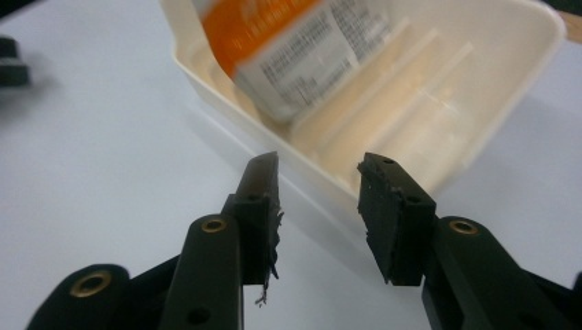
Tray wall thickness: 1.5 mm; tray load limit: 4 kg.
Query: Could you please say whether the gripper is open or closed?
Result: The gripper is open, with a gap between its two fingers.
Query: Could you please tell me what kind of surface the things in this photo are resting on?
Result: A plain, pale, smooth surface
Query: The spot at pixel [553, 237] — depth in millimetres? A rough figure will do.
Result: 192
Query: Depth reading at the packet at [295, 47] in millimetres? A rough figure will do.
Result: 164
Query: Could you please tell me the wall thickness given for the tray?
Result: The tray's wall thickness is given as 1.5 mm.
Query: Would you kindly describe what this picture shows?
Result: Two black gripper fingers reach toward a cream-coloured plastic tray holding an orange and white packet with printed text, all on a pale surface.
